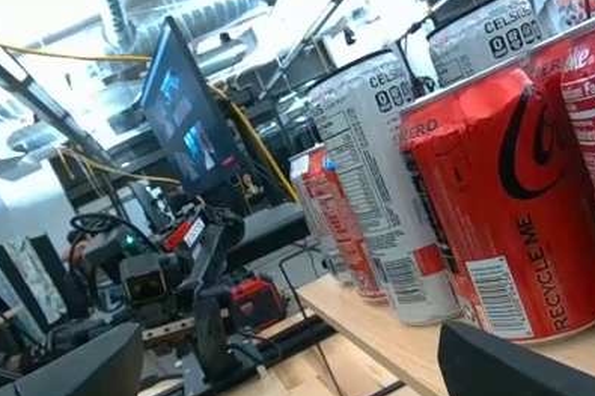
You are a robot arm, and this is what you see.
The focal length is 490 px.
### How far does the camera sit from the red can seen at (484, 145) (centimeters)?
Maybe 19.4cm.

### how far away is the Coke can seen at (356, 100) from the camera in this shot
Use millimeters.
The depth is 249mm.

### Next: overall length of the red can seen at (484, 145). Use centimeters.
I'd put the red can seen at (484, 145) at 11.6cm.

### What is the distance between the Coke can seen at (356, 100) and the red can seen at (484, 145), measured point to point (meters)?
~0.076m

